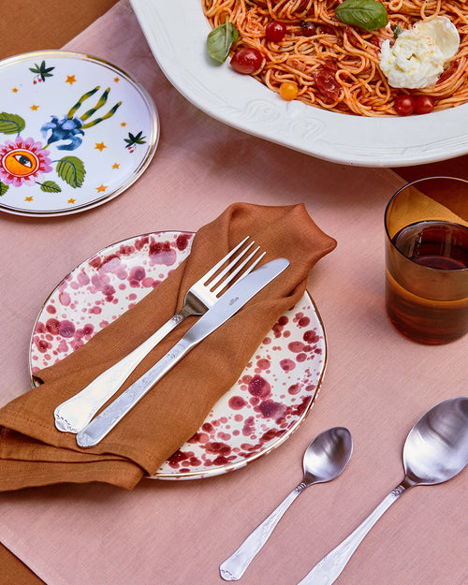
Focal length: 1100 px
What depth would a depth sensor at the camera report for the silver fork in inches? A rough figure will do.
I'd estimate 30 inches.

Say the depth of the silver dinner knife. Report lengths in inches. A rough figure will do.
The camera is 30 inches from the silver dinner knife.

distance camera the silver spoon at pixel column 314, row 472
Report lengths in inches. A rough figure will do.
Somewhere near 29 inches.

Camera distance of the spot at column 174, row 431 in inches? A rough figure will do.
It's roughly 28 inches from the lens.

